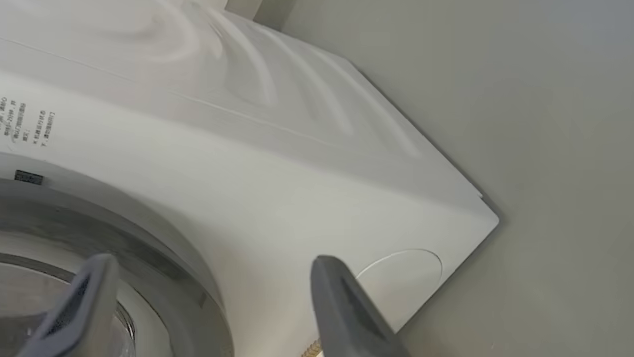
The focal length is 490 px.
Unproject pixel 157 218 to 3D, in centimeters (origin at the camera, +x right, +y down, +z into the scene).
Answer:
(-12.3, 3.2, 36.5)

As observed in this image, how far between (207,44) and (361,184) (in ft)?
0.70

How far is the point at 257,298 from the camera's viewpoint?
18.57 inches

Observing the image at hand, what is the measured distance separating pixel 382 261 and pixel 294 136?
0.526ft

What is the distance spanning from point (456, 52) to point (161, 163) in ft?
1.44

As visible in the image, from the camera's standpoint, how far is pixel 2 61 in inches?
10.80

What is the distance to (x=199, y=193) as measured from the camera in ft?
1.23

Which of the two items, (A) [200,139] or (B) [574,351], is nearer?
(A) [200,139]

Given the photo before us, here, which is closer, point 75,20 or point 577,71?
point 75,20

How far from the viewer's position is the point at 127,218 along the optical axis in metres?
0.33

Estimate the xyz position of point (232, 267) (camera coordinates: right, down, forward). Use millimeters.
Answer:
(-75, 81, 435)

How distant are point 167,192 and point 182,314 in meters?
0.10

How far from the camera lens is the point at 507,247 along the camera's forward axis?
0.53m

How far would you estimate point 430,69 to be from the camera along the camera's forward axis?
68.5 cm

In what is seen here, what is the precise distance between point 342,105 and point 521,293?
0.837 feet

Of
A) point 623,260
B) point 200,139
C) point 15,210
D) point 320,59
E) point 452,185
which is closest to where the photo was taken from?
point 15,210

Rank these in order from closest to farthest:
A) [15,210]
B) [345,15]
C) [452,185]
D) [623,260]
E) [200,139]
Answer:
1. [15,210]
2. [200,139]
3. [623,260]
4. [452,185]
5. [345,15]

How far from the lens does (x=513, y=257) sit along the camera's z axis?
52.6 cm

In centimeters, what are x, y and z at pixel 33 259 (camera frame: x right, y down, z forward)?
(-20.5, 6.0, 32.1)

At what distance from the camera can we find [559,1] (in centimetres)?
55.6

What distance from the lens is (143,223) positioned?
0.34 metres

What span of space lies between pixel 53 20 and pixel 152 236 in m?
0.19

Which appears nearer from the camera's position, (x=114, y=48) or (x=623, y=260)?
(x=114, y=48)
